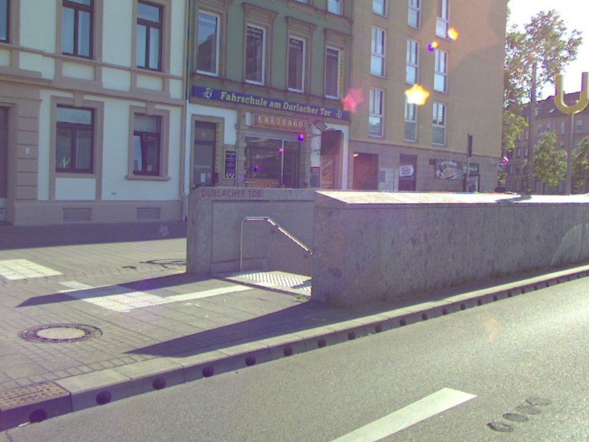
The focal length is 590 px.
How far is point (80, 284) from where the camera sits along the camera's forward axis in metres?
7.66

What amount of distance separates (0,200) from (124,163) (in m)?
3.95

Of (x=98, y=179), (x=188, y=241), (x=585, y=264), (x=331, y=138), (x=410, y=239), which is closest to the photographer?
(x=410, y=239)

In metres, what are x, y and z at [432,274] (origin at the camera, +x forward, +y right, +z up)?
(8.78, 1.92, -0.72)

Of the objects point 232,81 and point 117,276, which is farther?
point 232,81

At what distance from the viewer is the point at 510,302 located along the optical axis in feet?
28.5

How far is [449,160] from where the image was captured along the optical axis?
32.8m

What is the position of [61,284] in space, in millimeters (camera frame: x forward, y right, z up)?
(7675, -3179, -845)

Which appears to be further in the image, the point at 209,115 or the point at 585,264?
the point at 209,115

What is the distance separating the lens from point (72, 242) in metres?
12.0

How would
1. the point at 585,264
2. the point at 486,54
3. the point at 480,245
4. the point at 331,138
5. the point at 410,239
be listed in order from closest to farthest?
the point at 410,239, the point at 480,245, the point at 585,264, the point at 331,138, the point at 486,54

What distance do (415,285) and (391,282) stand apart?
2.24 feet

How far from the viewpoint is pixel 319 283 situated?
7414mm

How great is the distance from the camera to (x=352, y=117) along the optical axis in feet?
85.1

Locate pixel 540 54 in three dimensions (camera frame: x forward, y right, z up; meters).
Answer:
(53.89, 20.90, 13.89)

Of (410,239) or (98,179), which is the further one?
(98,179)

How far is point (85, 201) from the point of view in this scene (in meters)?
16.4

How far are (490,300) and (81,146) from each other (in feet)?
40.5

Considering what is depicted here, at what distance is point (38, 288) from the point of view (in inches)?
287

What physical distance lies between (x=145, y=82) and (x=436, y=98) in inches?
704

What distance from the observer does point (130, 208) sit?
17635 millimetres

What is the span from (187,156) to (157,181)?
1.48 m

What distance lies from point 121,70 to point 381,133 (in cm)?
1386
